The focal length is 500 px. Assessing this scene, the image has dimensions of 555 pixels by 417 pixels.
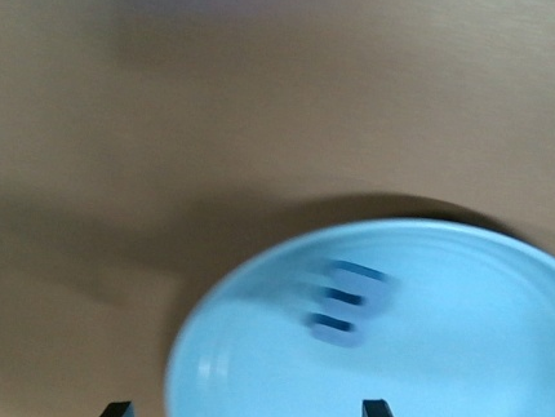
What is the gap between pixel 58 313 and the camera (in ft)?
0.77

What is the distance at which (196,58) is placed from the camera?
18.3 centimetres

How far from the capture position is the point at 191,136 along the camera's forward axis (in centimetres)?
19.5

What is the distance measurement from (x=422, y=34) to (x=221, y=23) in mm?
70

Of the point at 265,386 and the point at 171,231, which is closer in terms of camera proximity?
the point at 171,231

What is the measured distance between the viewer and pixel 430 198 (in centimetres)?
19.4

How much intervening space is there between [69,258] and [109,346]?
49mm

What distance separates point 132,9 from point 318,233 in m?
0.10

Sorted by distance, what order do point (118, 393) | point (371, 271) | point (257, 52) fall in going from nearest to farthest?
point (257, 52) → point (371, 271) → point (118, 393)

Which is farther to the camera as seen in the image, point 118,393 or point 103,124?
point 118,393

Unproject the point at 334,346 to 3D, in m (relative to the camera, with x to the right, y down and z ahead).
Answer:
(0.026, 0.062, 0.222)

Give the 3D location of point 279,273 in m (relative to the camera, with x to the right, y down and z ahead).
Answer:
(0.001, 0.026, 0.203)

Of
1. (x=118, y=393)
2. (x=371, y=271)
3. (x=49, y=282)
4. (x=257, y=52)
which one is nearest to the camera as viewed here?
(x=257, y=52)

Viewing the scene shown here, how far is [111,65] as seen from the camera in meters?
0.19

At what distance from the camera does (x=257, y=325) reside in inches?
8.59

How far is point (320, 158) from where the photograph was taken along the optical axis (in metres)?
0.19

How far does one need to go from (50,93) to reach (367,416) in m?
0.16

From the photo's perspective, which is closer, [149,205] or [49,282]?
[149,205]

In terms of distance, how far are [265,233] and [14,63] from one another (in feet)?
0.38

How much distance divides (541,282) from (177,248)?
149mm

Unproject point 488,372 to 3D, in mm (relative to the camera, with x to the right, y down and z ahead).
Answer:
(95, 74, 219)

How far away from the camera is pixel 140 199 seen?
207 mm

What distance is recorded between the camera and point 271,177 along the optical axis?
198 millimetres
